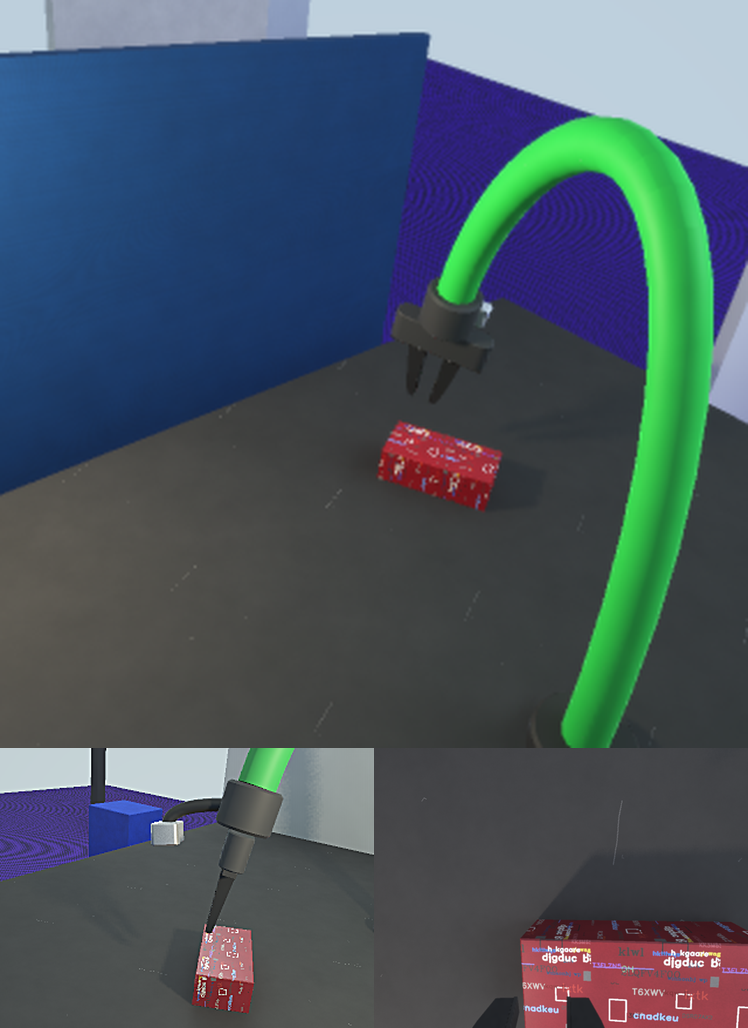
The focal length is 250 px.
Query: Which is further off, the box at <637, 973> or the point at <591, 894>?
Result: the point at <591, 894>
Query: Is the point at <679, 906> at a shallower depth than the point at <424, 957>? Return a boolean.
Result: true
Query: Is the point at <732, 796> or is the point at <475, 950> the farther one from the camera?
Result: the point at <475, 950>
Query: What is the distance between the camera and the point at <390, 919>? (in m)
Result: 0.196 m
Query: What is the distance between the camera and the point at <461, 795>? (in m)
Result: 0.173 m
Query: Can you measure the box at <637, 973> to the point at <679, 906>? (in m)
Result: 0.059 m
